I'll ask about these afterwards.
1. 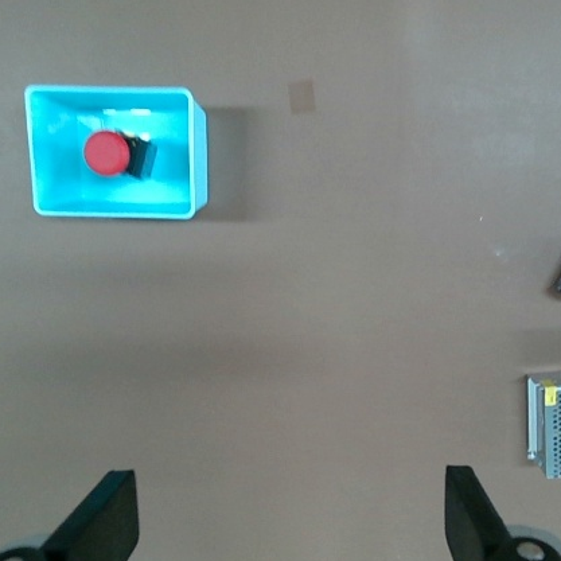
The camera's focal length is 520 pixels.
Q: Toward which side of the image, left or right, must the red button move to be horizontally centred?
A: Right.
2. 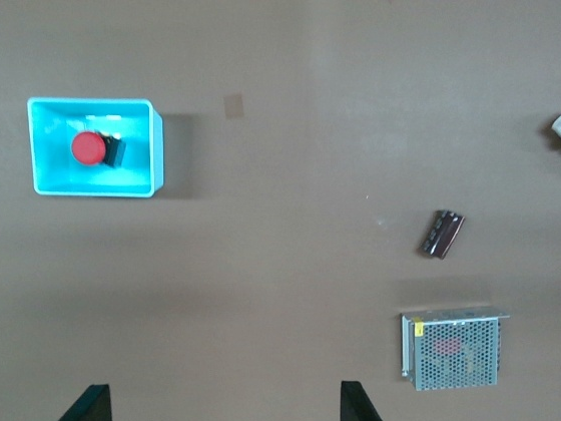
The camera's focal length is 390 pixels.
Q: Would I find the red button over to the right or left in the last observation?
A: Left.
